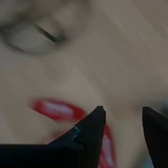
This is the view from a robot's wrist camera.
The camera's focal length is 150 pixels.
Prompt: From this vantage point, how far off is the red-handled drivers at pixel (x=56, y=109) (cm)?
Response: About 22.2 cm.

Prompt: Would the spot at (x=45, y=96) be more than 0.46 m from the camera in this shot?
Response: No.

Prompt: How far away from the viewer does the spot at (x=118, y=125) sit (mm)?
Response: About 202 mm.

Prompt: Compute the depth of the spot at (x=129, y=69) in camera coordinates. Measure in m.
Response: About 0.210 m.

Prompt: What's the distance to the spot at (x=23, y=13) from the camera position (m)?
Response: About 0.256 m.

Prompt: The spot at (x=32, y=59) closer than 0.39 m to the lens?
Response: Yes.

